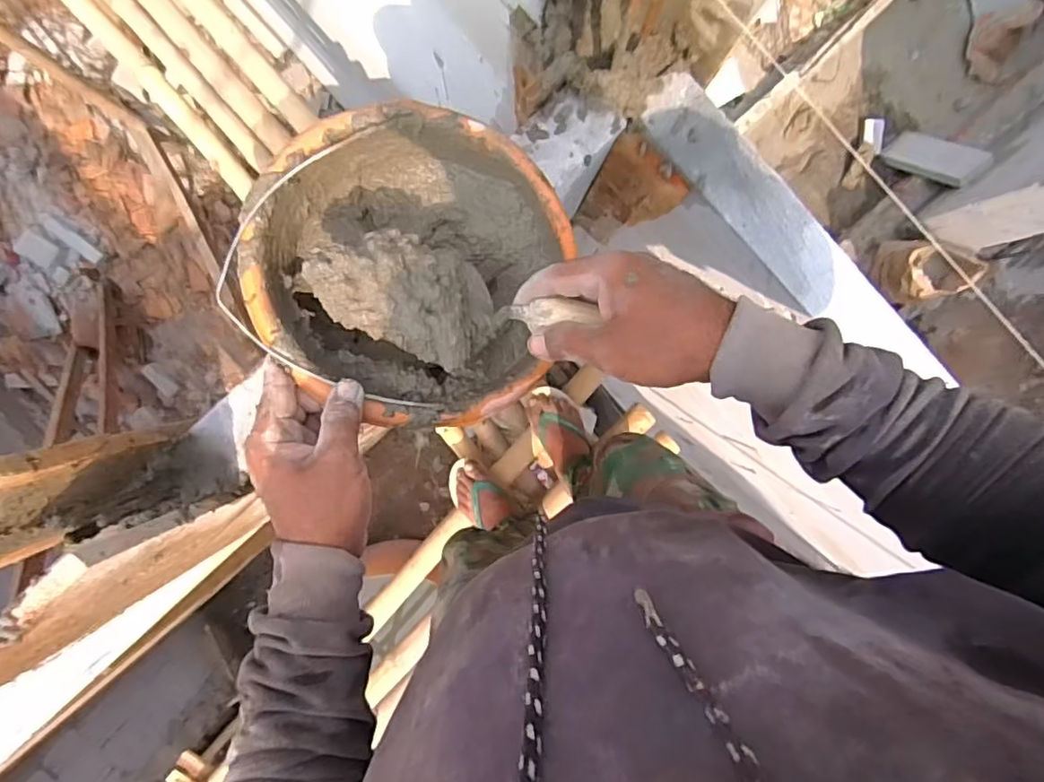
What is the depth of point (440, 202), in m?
0.426
